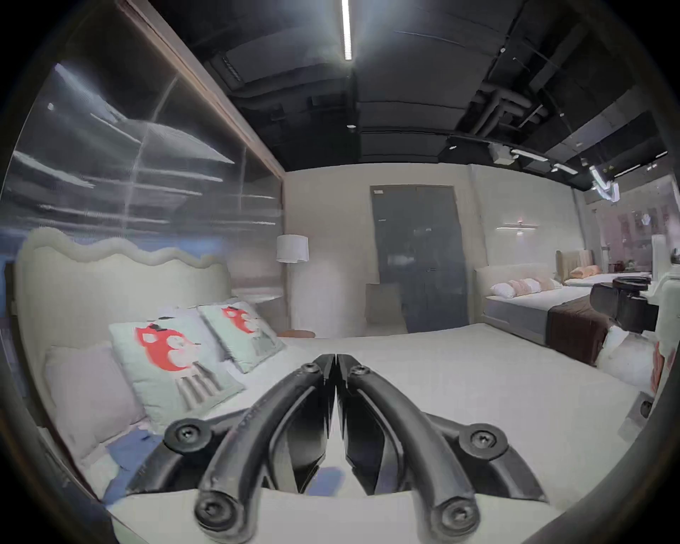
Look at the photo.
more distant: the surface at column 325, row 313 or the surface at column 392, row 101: surface at column 325, row 313
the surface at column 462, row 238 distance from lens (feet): 9.2
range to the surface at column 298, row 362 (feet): 3.1
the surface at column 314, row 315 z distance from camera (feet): 9.7
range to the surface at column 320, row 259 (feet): 9.8
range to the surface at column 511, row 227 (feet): 8.8
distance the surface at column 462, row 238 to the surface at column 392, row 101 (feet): 7.4
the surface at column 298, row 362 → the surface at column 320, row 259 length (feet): 7.0
